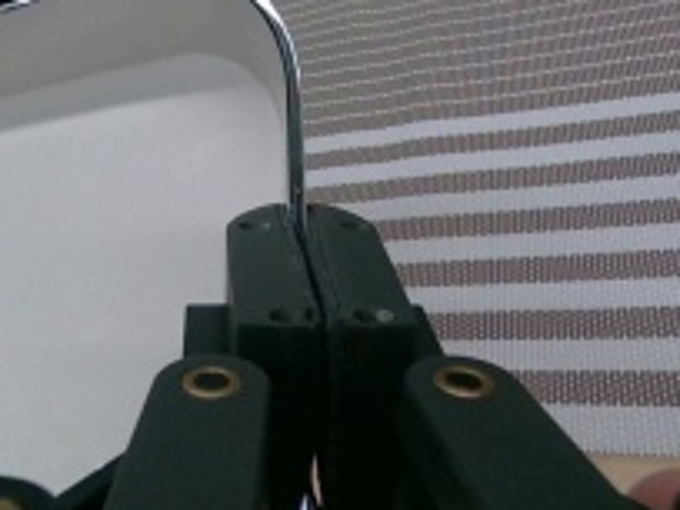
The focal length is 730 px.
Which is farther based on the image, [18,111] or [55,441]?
[18,111]

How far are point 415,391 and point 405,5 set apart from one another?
356 millimetres

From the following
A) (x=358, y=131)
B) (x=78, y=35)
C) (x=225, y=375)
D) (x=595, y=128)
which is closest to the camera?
(x=225, y=375)

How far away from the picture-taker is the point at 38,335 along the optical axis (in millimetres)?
153

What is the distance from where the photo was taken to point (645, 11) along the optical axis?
13.17 inches

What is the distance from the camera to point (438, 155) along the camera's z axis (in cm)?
30.8

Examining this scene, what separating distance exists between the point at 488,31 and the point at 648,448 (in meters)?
0.22

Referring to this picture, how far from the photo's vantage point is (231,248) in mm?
92

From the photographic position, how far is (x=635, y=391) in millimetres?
221

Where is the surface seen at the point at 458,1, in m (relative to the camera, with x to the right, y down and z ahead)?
(0.060, -0.131, 0.381)

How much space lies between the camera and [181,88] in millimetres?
166

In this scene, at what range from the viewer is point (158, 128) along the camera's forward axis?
0.540 feet

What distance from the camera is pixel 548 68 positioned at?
1.073 ft

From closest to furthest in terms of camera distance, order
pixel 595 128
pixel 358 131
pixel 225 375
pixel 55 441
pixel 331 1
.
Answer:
pixel 225 375, pixel 55 441, pixel 595 128, pixel 358 131, pixel 331 1

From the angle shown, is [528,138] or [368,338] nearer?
[368,338]

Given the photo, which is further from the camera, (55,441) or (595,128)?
(595,128)

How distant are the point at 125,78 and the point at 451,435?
0.445 feet

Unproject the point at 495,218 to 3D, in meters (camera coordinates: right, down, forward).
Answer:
(0.056, -0.014, 0.277)

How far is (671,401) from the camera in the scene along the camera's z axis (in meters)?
0.22

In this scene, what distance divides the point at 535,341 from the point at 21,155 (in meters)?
0.16

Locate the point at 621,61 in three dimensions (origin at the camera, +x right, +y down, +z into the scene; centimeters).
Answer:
(11.5, -8.1, 31.6)

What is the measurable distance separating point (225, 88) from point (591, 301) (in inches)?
5.62

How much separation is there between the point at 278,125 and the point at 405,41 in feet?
0.77
